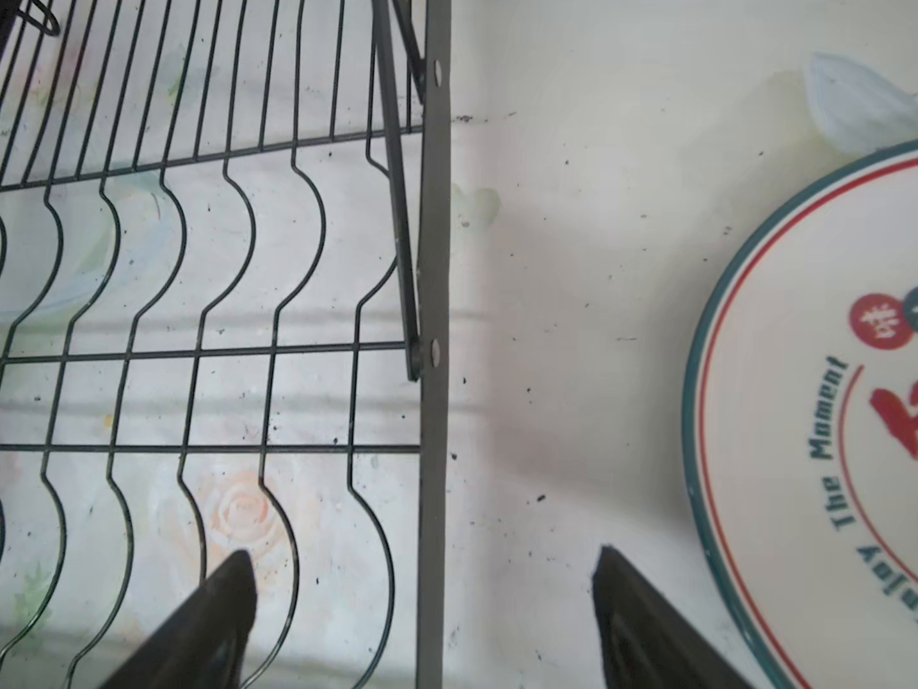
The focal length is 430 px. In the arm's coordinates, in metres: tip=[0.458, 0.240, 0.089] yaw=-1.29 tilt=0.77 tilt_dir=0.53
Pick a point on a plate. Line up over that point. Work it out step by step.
Plate: pixel (868, 386)
Spot straight below the gripper: (465, 522)
Gap right in the picture ~ 0.138 m
Gap up in the picture ~ 0.042 m
Picture right, in the arm's axes = (cos(yaw), sin(yaw)) = (cos(-1.29), sin(-1.29)) = (0.277, -0.961)
Picture up, in the arm's axes = (-sin(yaw), cos(yaw)) = (0.961, 0.277)
Move = gap right * picture right + gap up * picture up = 0.138 * (0.277, -0.961) + 0.042 * (0.961, 0.277) = (0.079, -0.121) m
New position = tip + move = (0.458, 0.240) + (0.079, -0.121) = (0.537, 0.119) m
Distance to move = sqrt(0.079**2 + (-0.121)**2) = 0.145 m
Lined up before moving (within 0.02 m)? 0.145 >= 0.02, so no
